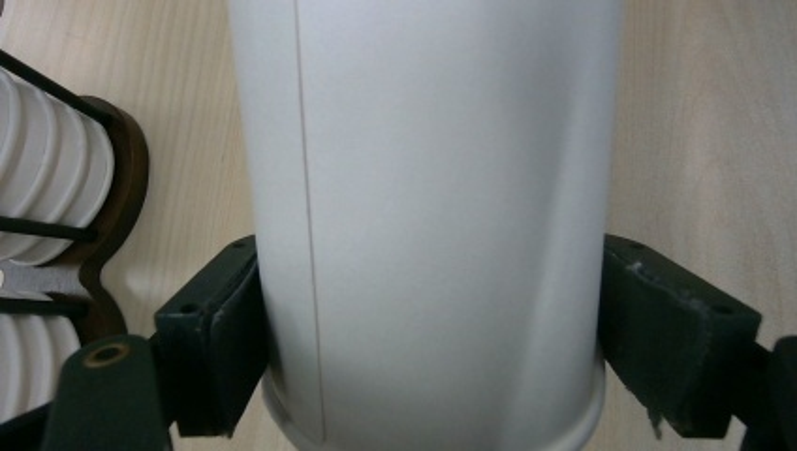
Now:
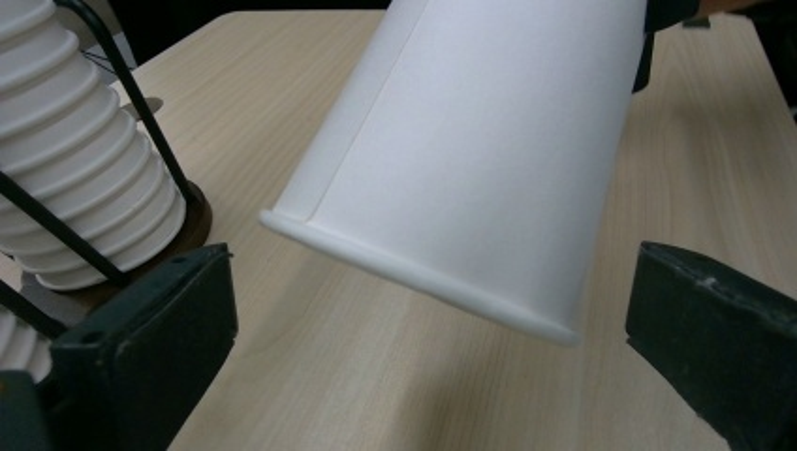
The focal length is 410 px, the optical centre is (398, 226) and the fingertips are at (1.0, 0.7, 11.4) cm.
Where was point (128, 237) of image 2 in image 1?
[64, 194]
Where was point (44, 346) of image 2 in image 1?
[61, 325]
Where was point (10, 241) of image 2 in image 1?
out of view
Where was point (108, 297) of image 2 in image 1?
[86, 256]
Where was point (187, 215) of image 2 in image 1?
[112, 140]
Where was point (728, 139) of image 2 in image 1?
out of view
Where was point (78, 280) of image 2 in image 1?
[47, 252]
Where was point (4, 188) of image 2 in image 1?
out of view
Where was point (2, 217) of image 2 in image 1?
out of view
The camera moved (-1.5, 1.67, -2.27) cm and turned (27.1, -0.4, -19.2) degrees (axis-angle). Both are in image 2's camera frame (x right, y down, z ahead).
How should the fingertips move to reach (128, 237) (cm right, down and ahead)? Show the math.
Same point in image 1: (64, 194)
Lens distortion: small
With the camera's turn undone = (64, 194) rotated by (-27.1, 0.4, 19.2) degrees = (62, 278)
Shift in x = 62 - 128 = -66 px
Pixels from centre = 62 - 398 = -336 px
Depth = (focal length * move right - pixels from centre * move ahead) / shift = (410 * (-1.5) - (-336) * (-2.27)) / (-66) = (-615 - 762.72) / (-66) = -1377.72 / (-66) = 20.9 cm
Right of the camera = (x - centre x) * depth / focal length = (128 - 398) * 20.9 / 410 = -13.8 cm
Down from the camera = (y - centre y) * depth / focal length = (237 - 226) * 20.9 / 410 = 0.6 cm
Offset = (right, down, depth) - fingertips = (-13.8, 0.6, 20.9) - (1.0, 0.7, 11.4) = (-14.8, -0.1, 9.5) cm
Is that point where the fingertips would close? no
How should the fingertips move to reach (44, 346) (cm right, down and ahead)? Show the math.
Same point in image 1: (61, 325)
Lens distortion: small
With the camera's turn undone = (61, 325) rotated by (-27.1, 0.4, 19.2) degrees = (-47, 414)
Shift in x = -47 - 44 = -91 px
Pixels from centre = -47 - 398 = -445 px
Depth = (focal length * move right - pixels from centre * move ahead) / shift = (410 * (-1.5) - (-445) * (-2.27)) / (-91) = (-615 - 1010.15) / (-91) = -1625.15 / (-91) = 17.9 cm
Right of the camera ≈ -15.7 cm
Down from the camera ≈ 5.3 cm
Offset = (right, down, depth) - fingertips = (-15.7, 5.3, 17.9) - (1.0, 0.7, 11.4) = (-16.7, 4.6, 6.5) cm
Is that point where the fingertips would close? no
